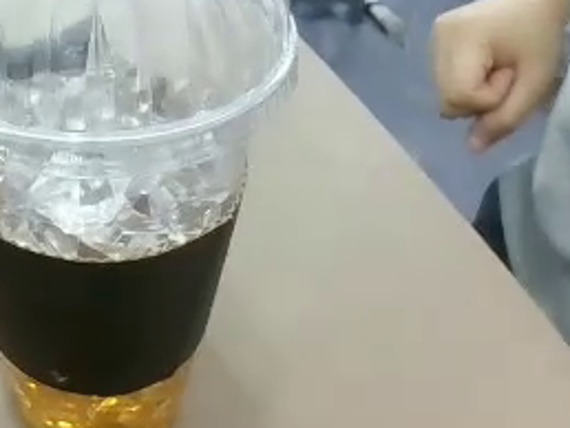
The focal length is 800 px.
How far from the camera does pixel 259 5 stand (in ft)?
0.524

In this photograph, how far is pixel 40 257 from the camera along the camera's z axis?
0.563 feet

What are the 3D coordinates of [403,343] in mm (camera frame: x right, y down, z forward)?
(47, 50, 311)

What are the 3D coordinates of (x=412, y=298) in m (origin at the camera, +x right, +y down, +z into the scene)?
(0.053, 0.035, 0.328)

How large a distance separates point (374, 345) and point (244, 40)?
17.8 centimetres

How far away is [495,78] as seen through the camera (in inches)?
19.57

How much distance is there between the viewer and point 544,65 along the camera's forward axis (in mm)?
488

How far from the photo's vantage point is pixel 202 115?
0.152 metres

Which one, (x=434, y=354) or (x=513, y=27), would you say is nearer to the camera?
(x=434, y=354)

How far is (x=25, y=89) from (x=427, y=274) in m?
0.232

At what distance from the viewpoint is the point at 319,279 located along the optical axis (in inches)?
12.95

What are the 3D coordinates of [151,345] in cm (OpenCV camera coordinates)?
(-3.4, 3.4, 20.4)

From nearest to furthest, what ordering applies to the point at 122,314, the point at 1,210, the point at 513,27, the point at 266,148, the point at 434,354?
the point at 1,210 < the point at 122,314 < the point at 434,354 < the point at 266,148 < the point at 513,27

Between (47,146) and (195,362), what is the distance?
6.17 inches

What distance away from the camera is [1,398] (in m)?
0.261

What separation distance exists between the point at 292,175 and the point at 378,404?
0.423 ft

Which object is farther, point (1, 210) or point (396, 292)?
point (396, 292)

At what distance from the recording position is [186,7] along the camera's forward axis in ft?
0.496

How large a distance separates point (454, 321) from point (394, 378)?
42 mm

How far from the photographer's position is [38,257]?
0.172 meters

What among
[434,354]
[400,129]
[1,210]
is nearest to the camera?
[1,210]

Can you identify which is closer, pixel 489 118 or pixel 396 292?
pixel 396 292

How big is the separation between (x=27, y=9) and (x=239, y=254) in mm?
199
